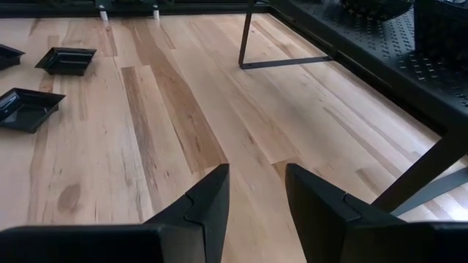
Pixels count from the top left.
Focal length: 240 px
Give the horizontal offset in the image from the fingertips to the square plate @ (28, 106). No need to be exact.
10 in to the left.
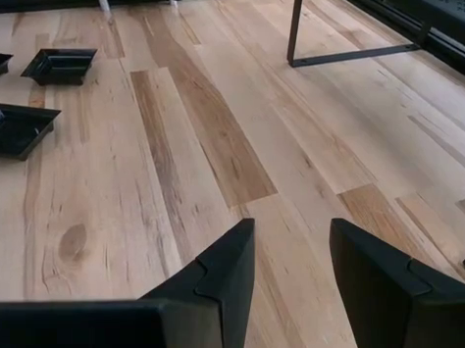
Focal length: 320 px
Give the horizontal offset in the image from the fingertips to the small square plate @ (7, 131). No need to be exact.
10 in to the left.
